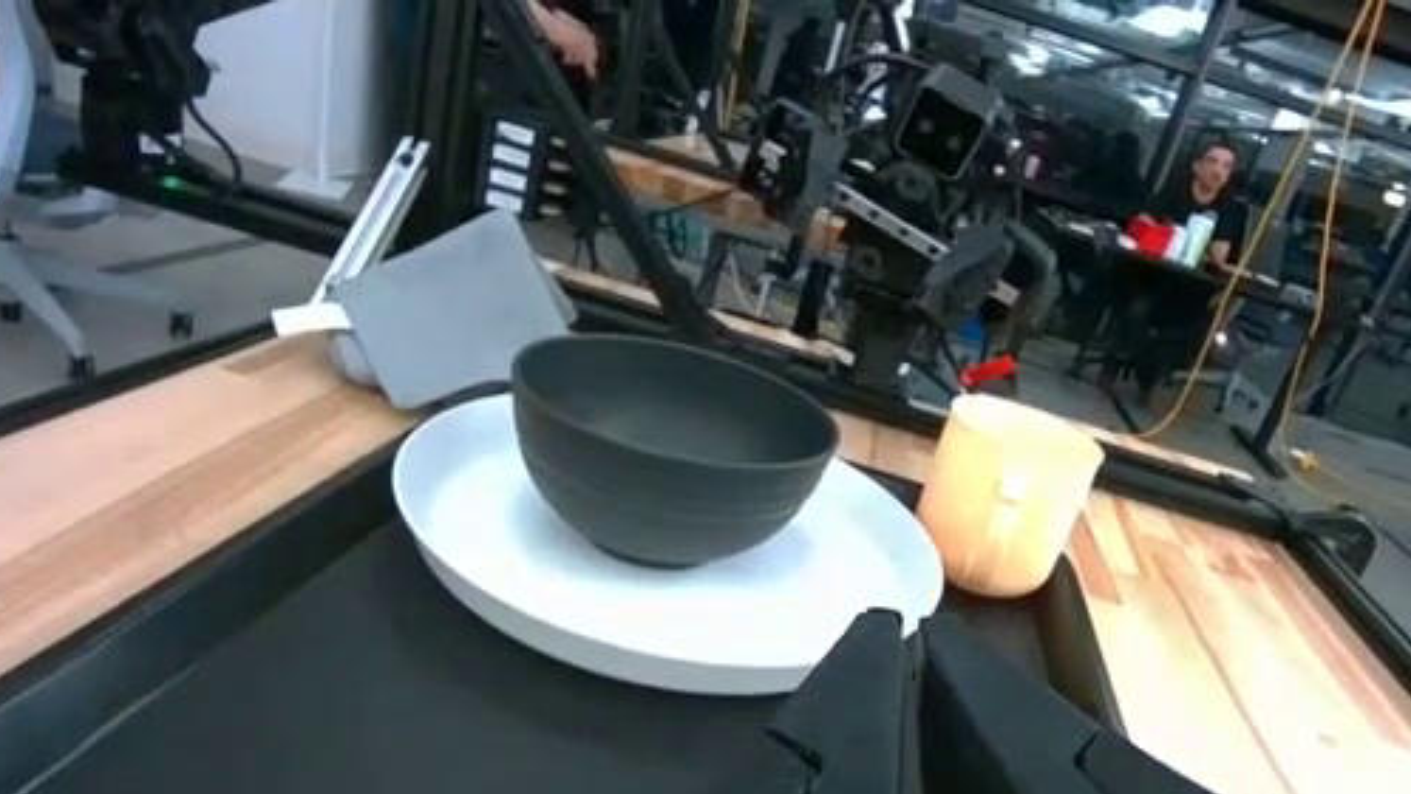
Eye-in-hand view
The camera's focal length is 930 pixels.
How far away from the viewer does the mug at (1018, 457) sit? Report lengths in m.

0.475 m

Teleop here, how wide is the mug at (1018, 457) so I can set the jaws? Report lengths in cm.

7.9 cm

